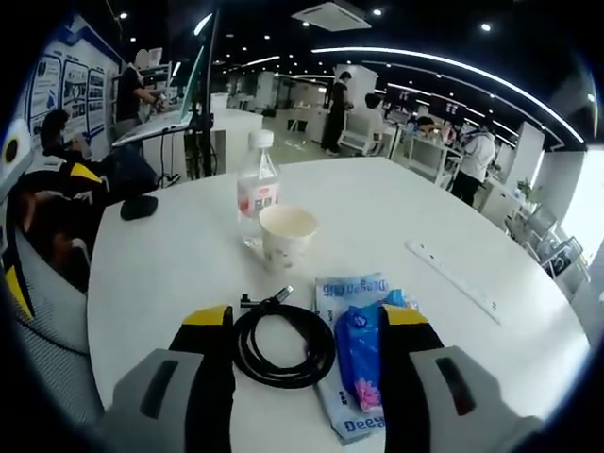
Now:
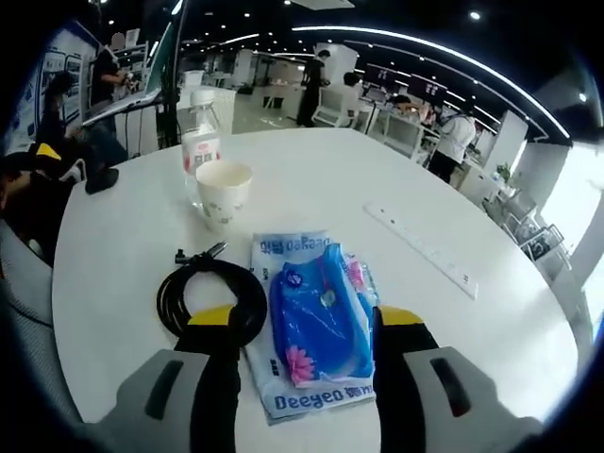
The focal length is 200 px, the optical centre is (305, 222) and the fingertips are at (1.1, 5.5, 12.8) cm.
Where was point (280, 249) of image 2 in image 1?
[341, 292]
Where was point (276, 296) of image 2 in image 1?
[342, 336]
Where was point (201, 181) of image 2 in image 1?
[268, 229]
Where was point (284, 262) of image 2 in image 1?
[349, 306]
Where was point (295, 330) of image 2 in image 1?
[362, 366]
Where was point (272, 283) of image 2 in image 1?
[337, 324]
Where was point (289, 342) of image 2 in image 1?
[357, 375]
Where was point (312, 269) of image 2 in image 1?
[375, 311]
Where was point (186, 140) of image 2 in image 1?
[244, 183]
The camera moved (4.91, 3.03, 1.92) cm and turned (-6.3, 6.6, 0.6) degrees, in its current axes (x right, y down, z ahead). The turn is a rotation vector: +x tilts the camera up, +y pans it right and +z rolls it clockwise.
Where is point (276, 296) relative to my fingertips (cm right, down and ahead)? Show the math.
Same point in image 1: (342, 336)
Lens distortion: too large to triangulate
Estimated depth ≈ 18.8 cm
Right of the camera ≈ -2.9 cm
Down from the camera ≈ 7.4 cm
From the fingertips = (right, down, depth) − fingertips = (-2.9, 7.4, 18.8) − (1.1, 5.5, 12.8) = (-4.0, 1.9, 6.0) cm
If I closed now, would that point be between the fingertips? no
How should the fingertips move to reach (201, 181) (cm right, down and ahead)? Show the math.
Same point in image 1: (268, 229)
Lens distortion: too large to triangulate
Estimated depth ≈ 21.3 cm
Right of the camera ≈ -12.4 cm
Down from the camera ≈ -4.9 cm
From the fingertips = (right, down, depth) − fingertips = (-12.4, -4.9, 21.3) − (1.1, 5.5, 12.8) = (-13.5, -10.4, 8.5) cm
If I closed now, would that point be between the fingertips? no
